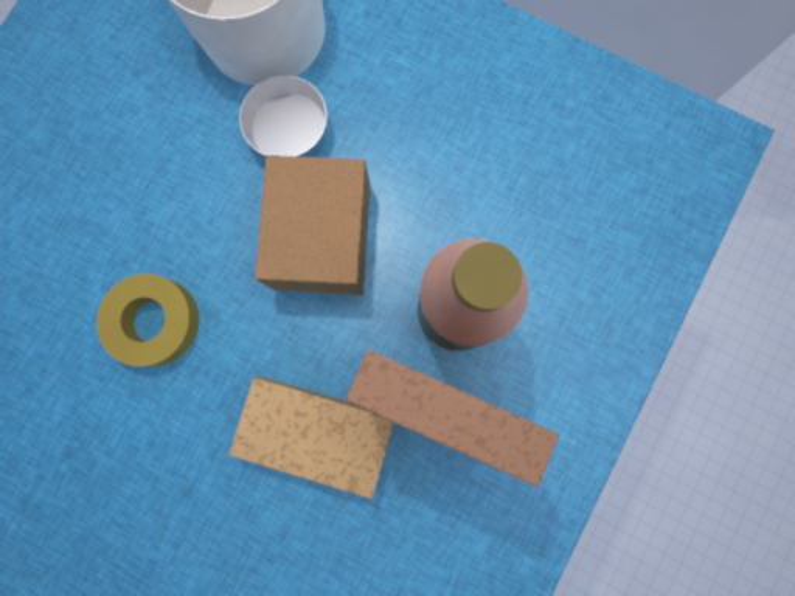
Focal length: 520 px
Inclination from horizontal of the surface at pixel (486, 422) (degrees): 0
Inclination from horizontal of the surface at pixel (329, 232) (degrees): 0
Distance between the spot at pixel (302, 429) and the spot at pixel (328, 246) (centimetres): 12
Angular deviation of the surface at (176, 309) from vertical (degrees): 90
